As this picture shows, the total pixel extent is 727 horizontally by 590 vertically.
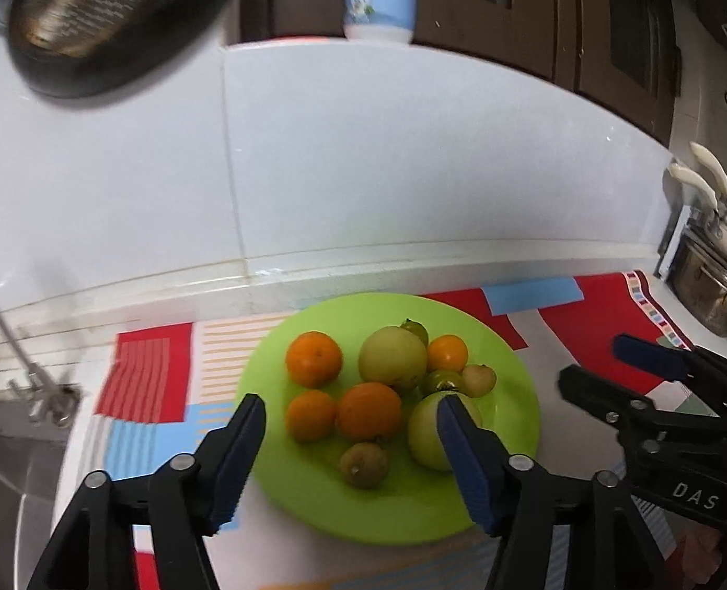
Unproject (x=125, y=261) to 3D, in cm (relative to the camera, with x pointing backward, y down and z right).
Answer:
(-23.7, -3.5, -21.9)

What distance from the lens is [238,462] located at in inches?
3.16

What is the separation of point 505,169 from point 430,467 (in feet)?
0.898

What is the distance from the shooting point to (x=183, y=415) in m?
0.203

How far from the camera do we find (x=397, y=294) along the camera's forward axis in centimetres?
30.2

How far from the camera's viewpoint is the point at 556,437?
0.199 m

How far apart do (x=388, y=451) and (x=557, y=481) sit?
138 millimetres

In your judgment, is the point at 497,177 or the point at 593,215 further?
the point at 593,215

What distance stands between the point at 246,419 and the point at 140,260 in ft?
0.763

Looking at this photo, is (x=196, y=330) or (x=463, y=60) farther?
(x=196, y=330)

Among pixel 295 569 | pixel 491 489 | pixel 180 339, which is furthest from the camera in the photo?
pixel 180 339

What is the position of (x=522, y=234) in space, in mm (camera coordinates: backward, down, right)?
(-335, -72, 184)

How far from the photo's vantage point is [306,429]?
0.182 m

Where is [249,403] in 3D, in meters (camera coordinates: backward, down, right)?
(-0.103, 0.038, -0.040)

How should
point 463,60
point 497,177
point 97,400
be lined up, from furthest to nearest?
point 497,177 → point 463,60 → point 97,400

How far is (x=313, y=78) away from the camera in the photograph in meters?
0.198

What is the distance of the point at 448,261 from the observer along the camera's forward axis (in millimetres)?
319

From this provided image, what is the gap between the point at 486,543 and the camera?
0.139 m

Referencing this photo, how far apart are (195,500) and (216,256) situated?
0.240m

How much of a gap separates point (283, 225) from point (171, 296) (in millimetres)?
123

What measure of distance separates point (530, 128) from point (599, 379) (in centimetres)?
25.7

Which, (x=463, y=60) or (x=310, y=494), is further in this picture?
(x=463, y=60)

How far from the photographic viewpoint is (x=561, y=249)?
35.4 centimetres
